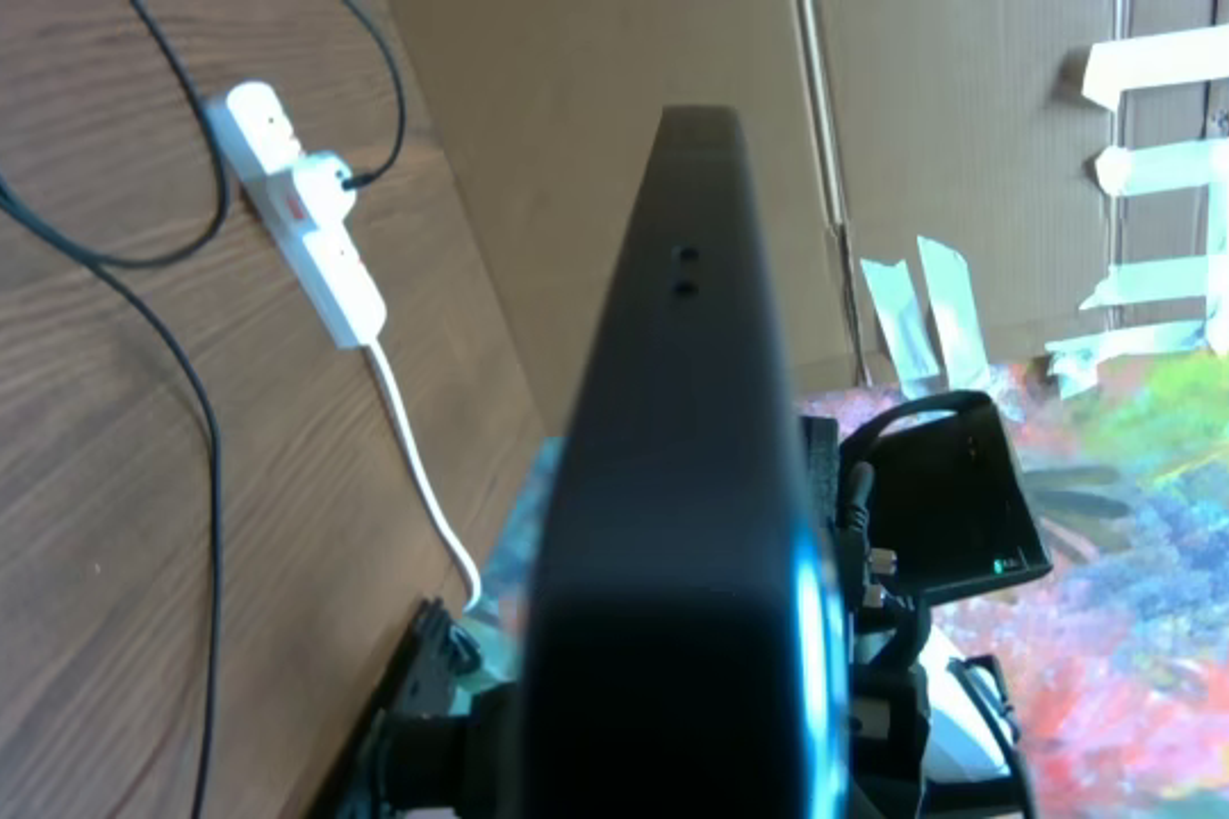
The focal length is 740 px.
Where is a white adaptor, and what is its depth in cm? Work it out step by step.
Location: (290, 180)
Endpoints: (273, 233), (347, 189)
Apparent size = sqrt((347 - 273)^2 + (233 - 189)^2) = 86 px
Actual size: about 6.5 cm
Depth = focal length * actual size / apparent size = 740 * 6.5 / 86 = 55.9 cm
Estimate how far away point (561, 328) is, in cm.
97.3
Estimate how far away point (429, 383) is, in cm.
74.8
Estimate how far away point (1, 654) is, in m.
0.337
